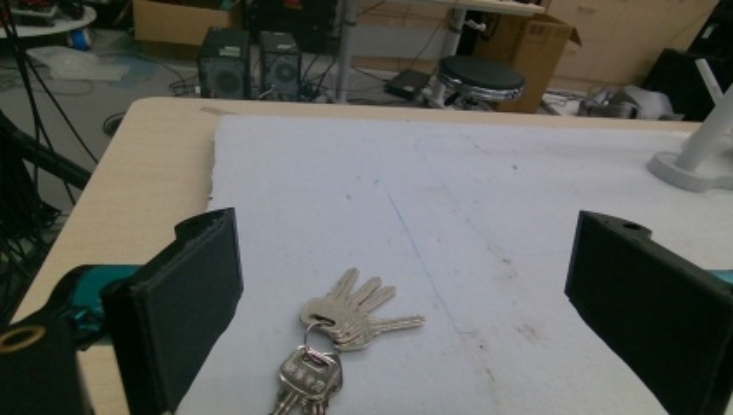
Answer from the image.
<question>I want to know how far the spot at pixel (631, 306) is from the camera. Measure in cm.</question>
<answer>About 7.6 centimeters.</answer>
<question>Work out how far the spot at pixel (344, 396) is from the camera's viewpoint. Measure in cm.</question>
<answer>About 16.7 centimeters.</answer>
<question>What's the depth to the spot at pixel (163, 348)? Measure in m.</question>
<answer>About 0.062 meters.</answer>
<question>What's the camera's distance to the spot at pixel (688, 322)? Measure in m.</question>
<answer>About 0.064 meters.</answer>
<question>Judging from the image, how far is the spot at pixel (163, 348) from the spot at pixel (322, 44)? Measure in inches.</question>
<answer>About 111.5 inches.</answer>
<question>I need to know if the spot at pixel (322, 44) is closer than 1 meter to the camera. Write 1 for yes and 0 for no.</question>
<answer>0</answer>
